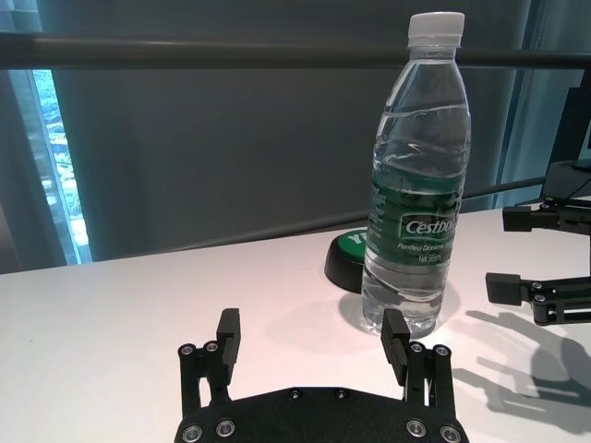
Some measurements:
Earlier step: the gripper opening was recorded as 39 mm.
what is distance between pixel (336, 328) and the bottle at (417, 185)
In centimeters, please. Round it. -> 14
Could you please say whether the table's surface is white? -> Yes, it's white.
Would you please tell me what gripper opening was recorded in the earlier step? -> The recorded gripper opening was 39 mm.
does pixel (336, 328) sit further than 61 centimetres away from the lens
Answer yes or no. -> No
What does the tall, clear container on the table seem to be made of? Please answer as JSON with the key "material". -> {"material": "plastic"}
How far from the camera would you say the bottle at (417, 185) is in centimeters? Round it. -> 23
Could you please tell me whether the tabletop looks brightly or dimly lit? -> Brightly lit
